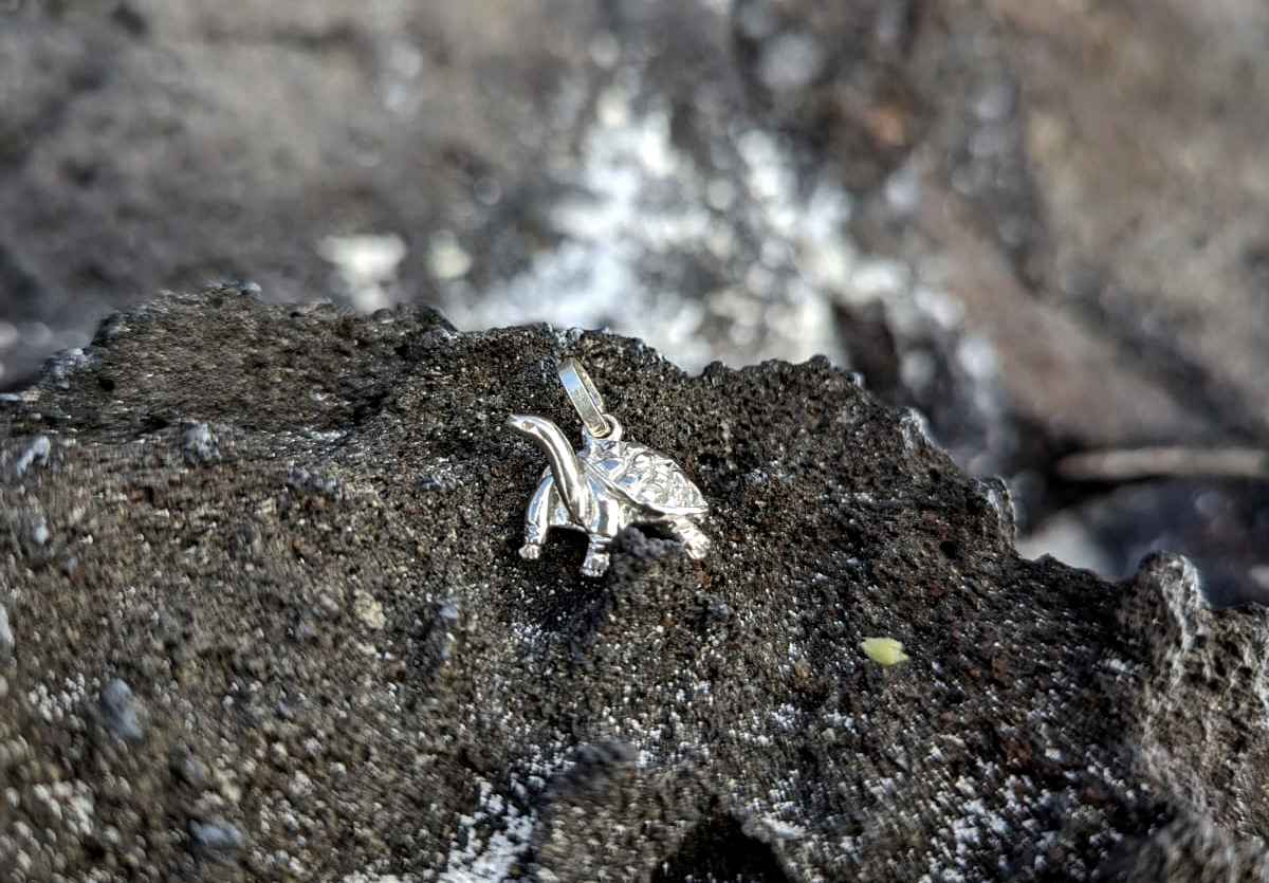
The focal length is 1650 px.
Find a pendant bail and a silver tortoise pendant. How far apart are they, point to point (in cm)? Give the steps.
Pendant bail: at (585, 399), depth: about 11.6 cm
Silver tortoise pendant: at (605, 481), depth: about 11.5 cm
Difference in the image plane: about 0.6 cm
Depth difference = 11.6 - 11.5 = 0.1 cm
Total distance = sqrt(difference in the image plane^2 + depth difference^2) = sqrt(0.6^2 + 0.1^2) = 0.6 cm
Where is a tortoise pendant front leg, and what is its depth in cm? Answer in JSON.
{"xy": [537, 521], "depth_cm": 11.5}
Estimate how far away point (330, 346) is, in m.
0.124
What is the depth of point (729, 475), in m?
0.120
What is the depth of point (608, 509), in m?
0.115
